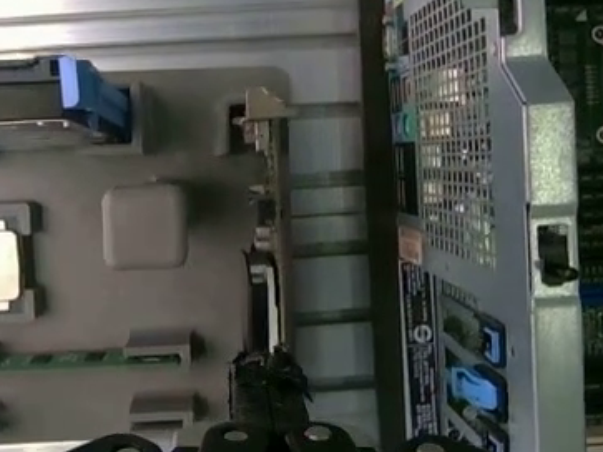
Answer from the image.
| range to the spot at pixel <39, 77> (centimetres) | 20.2 |
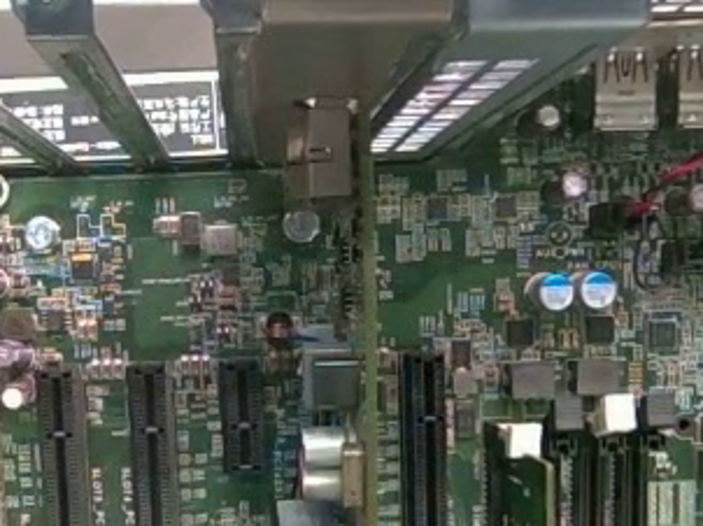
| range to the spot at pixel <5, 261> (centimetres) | 20.3 |
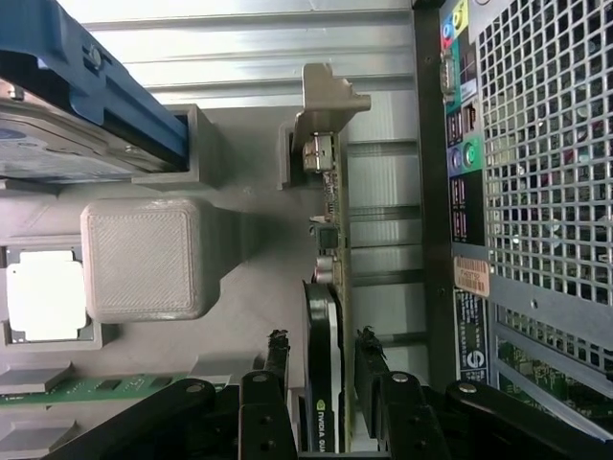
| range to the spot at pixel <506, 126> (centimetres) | 15.1 |
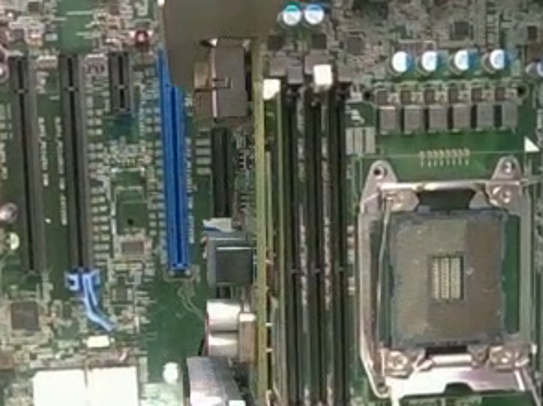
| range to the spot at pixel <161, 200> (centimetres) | 30.7 |
